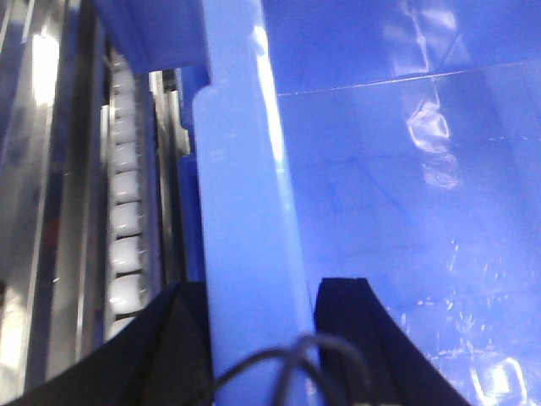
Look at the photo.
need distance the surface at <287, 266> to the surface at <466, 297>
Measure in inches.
8.4 in

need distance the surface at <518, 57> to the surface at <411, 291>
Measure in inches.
7.4 in

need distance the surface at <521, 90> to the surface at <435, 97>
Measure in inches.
2.5 in

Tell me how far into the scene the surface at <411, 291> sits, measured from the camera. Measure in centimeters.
26.1 cm

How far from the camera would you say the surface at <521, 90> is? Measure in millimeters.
309 mm

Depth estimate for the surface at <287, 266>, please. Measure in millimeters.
93 mm

